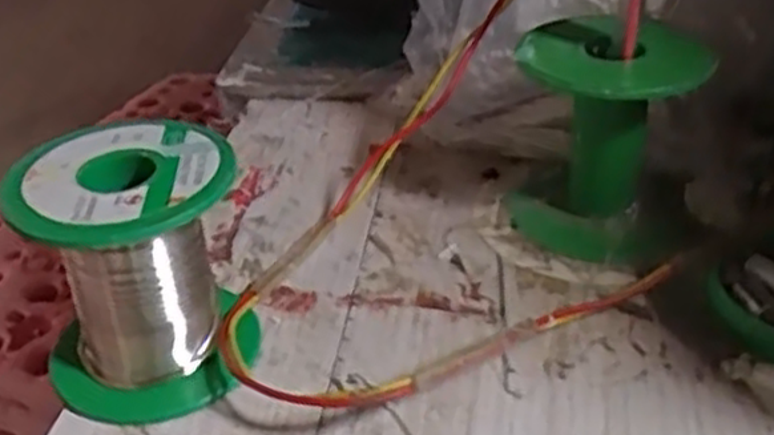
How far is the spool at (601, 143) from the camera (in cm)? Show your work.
Edges: (610, 15), (610, 263)
Physical span ~ 9.2 cm
Span in pixels = 263 - 15 = 248 px
Focal length ~ 930 px
Distance from the camera = focal length * physical span / span in pixels = 930 * 9.2 / 248 = 34.5 cm
